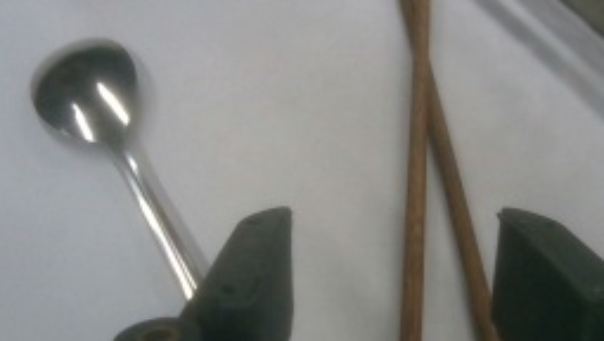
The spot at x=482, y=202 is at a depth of 167 millimetres.
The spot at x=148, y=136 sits 187 millimetres from the camera.
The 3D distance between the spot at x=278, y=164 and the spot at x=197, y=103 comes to 39 millimetres.
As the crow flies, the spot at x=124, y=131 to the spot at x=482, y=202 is 126 millimetres.
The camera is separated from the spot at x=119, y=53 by 200 millimetres.
